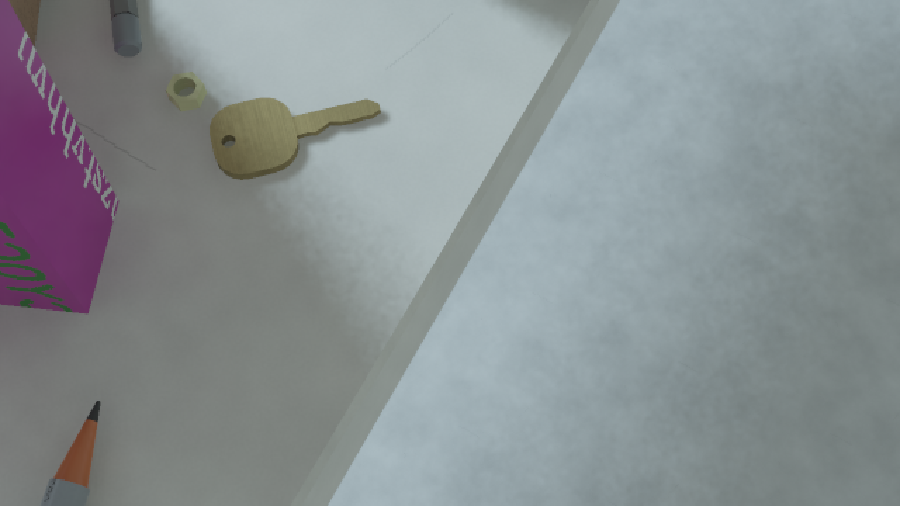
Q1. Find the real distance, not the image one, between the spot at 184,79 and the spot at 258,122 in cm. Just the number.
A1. 3

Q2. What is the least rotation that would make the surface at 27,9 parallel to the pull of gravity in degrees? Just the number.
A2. 0

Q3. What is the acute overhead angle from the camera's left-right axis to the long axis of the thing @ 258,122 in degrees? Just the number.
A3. 15

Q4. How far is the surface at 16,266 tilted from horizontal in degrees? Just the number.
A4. 90

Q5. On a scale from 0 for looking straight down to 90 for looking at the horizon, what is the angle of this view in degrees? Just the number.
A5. 26

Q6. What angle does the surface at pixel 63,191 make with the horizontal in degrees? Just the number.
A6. 90

